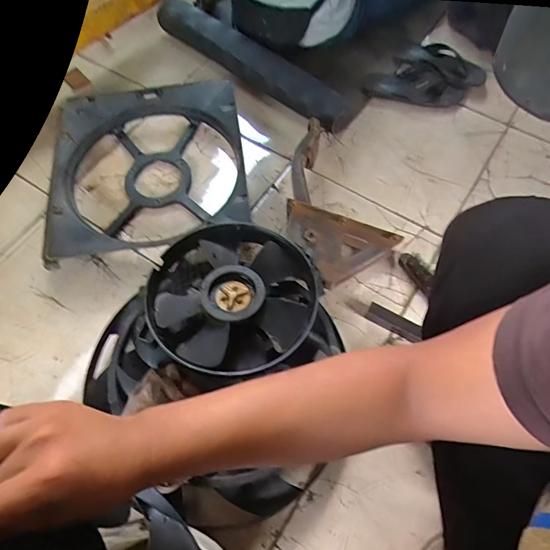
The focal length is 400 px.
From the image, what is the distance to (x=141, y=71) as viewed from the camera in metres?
1.224

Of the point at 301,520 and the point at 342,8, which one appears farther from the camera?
the point at 342,8

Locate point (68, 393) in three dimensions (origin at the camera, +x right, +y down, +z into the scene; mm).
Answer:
(-387, 221, 758)

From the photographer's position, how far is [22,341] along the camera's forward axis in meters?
0.791

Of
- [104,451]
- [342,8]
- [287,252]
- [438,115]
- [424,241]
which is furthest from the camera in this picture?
[342,8]

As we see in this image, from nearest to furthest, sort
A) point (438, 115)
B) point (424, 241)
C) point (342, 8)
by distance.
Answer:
1. point (424, 241)
2. point (438, 115)
3. point (342, 8)

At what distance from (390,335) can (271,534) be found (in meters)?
0.406

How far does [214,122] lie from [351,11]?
0.574m

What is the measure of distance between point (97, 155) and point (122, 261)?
0.277m

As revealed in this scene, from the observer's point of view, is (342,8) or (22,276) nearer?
(22,276)

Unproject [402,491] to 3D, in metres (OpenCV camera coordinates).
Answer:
(0.214, 0.364, 0.679)

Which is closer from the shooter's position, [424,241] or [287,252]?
[287,252]

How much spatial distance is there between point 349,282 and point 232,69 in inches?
25.02

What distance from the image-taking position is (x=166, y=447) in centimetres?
33.5

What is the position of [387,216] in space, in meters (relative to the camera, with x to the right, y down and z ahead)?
(0.254, -0.133, 0.915)

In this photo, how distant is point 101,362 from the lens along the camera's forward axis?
754 mm

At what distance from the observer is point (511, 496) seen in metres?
0.355

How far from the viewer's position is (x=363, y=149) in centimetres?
98.8

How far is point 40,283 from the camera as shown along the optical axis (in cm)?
83.1

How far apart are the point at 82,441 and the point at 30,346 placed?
0.583 meters

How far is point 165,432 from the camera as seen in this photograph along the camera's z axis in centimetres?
34.3

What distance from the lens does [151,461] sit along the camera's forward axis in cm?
32.7

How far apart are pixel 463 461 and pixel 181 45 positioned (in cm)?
115.7
